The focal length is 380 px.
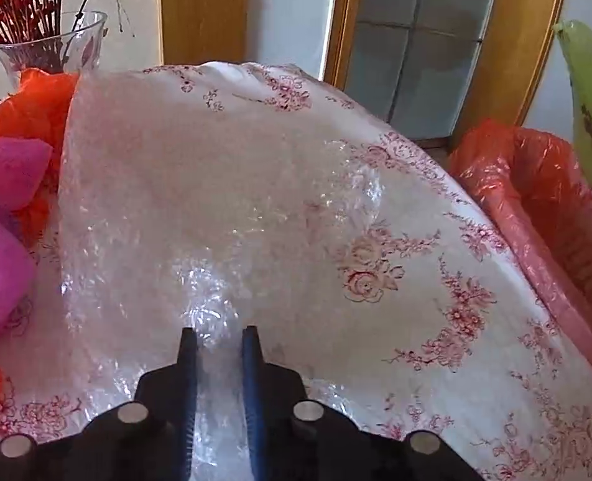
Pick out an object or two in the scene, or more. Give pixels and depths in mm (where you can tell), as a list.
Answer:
- clear bubble wrap (198, 189)
- basket (552, 214)
- floral tablecloth (440, 314): 168 mm

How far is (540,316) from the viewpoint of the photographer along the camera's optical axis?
177 mm

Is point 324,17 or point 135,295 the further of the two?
point 324,17

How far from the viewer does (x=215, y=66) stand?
10.93 inches

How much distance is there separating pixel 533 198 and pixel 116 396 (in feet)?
1.360

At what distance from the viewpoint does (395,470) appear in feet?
0.230

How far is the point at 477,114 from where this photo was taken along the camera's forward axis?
150.2 centimetres

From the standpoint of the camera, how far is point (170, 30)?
59.4cm

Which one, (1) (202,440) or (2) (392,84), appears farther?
(2) (392,84)

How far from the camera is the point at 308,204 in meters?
0.201

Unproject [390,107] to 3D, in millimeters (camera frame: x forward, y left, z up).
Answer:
(1424, -389, 520)

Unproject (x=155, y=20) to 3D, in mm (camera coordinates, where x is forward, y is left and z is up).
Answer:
(579, 237, 406)

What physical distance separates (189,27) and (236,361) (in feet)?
2.194

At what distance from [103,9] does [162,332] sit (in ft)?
2.131

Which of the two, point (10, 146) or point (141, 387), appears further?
point (10, 146)

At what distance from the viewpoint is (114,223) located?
14.5 centimetres

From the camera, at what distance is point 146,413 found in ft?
0.237

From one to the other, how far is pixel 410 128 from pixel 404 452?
165.2 cm
